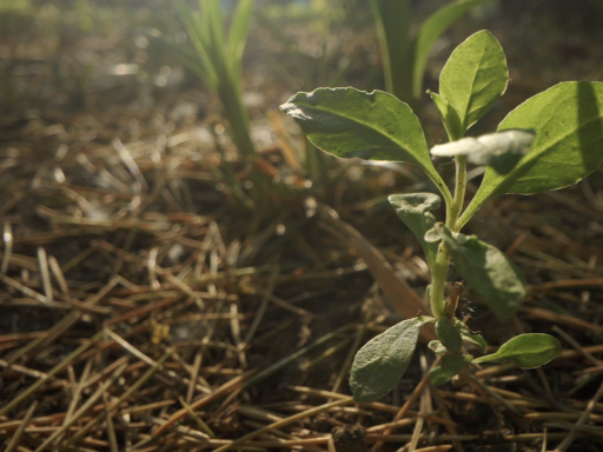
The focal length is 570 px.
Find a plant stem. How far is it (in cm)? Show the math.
Position in the image: (442, 250)
Edge pixels: (433, 314), (463, 155)
Size in the image = √((463 - 433)² + (314 - 155)²) = 162 px
Real size ≈ 4.2 cm
Depth = focal length · real size / size in the image = 570 · 4.2 / 162 = 14.8 cm
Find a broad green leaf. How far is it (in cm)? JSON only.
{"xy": [562, 138], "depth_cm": 13.5}
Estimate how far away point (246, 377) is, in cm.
18.5
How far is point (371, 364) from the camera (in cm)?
13.5
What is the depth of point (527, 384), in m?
0.176
